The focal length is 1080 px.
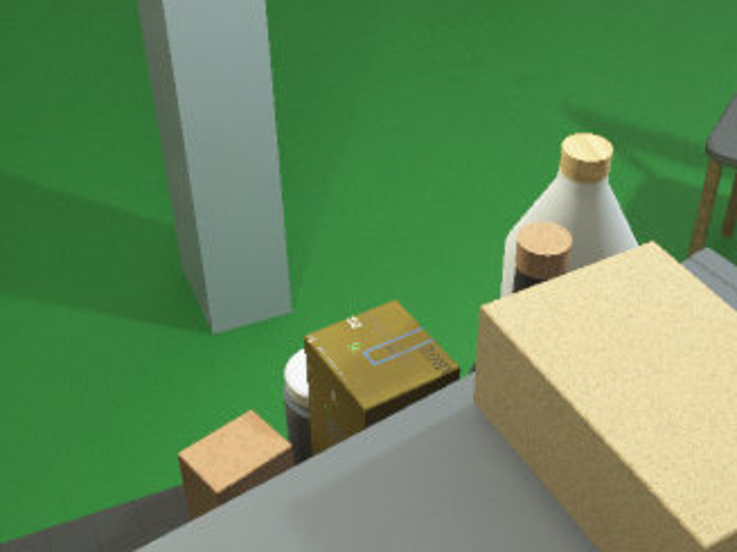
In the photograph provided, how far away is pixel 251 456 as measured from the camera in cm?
75.6

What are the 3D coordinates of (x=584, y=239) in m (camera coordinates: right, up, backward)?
(0.131, 0.021, -0.643)

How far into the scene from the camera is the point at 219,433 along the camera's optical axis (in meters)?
0.773

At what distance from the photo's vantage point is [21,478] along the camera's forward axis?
197.9 centimetres

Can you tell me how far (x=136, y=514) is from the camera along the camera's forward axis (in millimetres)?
822

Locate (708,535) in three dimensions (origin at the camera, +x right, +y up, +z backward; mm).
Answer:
(109, -84, -334)

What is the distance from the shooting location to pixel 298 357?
79.3 centimetres

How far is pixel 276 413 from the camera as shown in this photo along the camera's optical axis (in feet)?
6.837

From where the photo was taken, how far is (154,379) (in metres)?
2.162

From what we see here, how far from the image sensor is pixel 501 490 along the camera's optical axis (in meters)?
0.420

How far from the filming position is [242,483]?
74.6cm

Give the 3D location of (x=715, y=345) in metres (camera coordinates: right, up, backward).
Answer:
(0.133, -0.027, -0.401)
